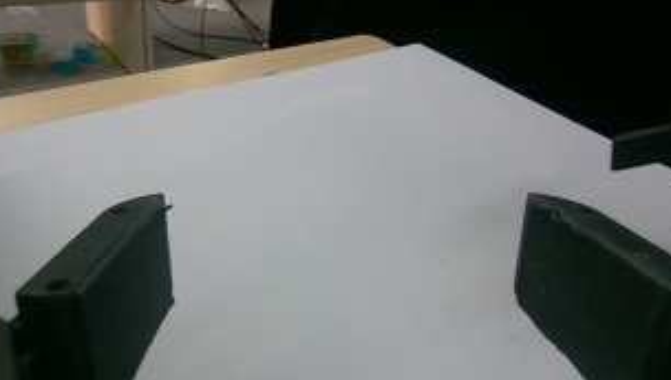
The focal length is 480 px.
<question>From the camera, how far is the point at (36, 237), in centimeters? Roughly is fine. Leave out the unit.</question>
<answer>31</answer>
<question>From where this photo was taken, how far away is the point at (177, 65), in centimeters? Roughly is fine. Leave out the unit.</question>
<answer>185</answer>
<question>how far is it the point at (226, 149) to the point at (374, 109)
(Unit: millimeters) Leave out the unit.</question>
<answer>188</answer>
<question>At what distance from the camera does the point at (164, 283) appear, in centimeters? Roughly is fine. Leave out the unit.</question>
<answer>9</answer>
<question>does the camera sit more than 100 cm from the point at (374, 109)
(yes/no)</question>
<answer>no</answer>
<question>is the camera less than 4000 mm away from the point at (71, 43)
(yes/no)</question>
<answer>yes</answer>
